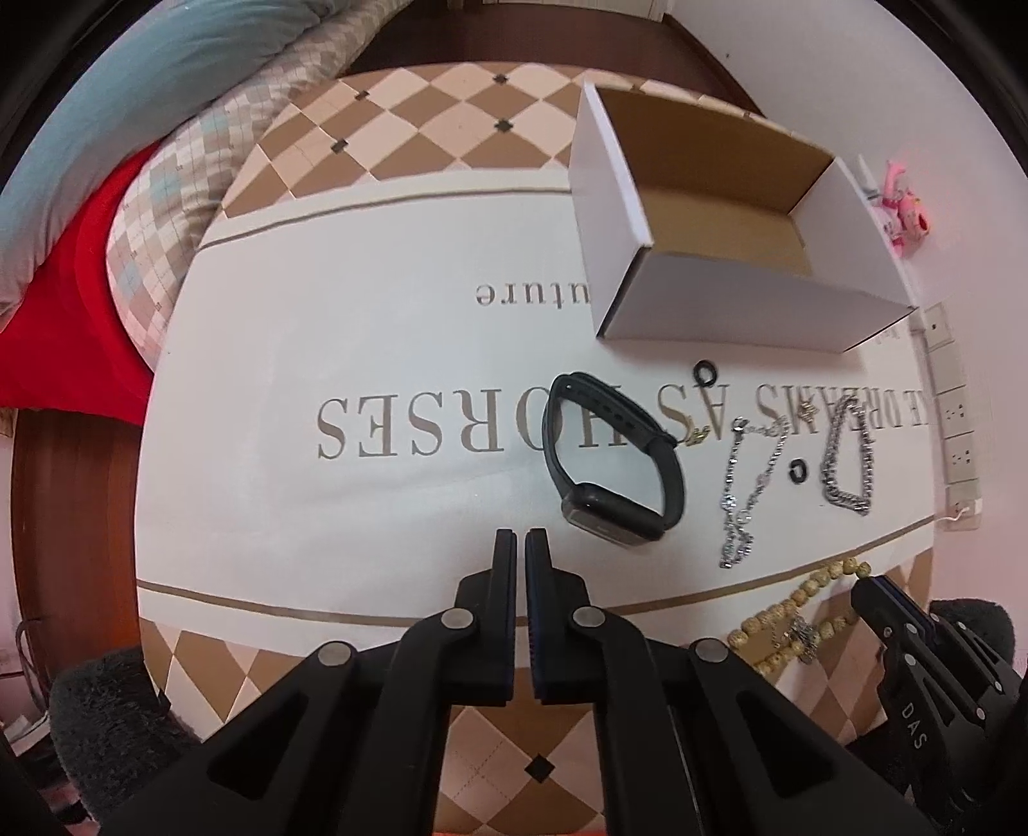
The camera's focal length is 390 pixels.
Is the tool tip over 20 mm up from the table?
Yes
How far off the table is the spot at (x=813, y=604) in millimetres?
0
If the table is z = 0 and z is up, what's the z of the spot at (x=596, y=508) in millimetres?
35
